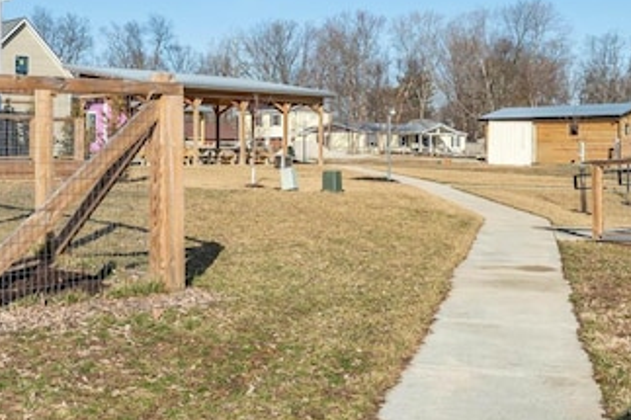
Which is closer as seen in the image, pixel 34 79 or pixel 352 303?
pixel 34 79

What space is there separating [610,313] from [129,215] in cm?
717

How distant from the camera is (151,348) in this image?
223 inches

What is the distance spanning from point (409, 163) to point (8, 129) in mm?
35515

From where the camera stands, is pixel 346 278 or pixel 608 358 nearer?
pixel 608 358

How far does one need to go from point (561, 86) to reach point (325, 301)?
7566 cm

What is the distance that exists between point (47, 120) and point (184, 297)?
9.21ft

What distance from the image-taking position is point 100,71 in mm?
30844

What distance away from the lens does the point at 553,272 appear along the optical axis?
9986 mm

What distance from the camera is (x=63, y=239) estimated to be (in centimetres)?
815

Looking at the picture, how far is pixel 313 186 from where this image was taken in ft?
72.0

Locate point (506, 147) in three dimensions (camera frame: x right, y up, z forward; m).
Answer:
(11.44, 3.75, 50.44)

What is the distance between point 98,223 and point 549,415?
25.4 feet

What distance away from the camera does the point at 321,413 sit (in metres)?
4.58

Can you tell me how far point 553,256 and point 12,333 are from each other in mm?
7595

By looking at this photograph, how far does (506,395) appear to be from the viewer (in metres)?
5.06

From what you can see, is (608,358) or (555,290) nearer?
(608,358)

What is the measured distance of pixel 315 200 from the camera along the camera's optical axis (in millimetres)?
16874

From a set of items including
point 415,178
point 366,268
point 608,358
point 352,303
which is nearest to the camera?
point 608,358

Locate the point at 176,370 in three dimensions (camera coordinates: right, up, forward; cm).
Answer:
(-84, -96, 525)

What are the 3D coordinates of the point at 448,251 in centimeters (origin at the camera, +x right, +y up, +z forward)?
(179, -54, 1150)

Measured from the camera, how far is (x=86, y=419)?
170 inches

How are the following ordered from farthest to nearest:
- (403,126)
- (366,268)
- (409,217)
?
(403,126), (409,217), (366,268)
